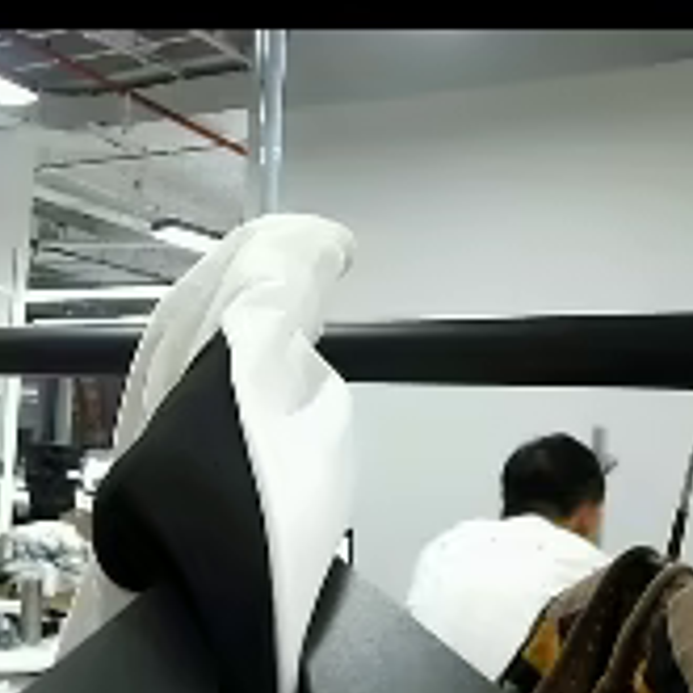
Q1. Is the spot at pixel (464,350) more than 40 inches from where the picture was taken? True or false?
A1. false

Q2. So how far away from us is the spot at pixel (690,363) in this picture (inches)? No need to be exact.
A2. Looks like 17 inches.

Q3. From the camera, how far is the spot at pixel (472,371) (inches)? No need to be exact.
A3. 18 inches from the camera.

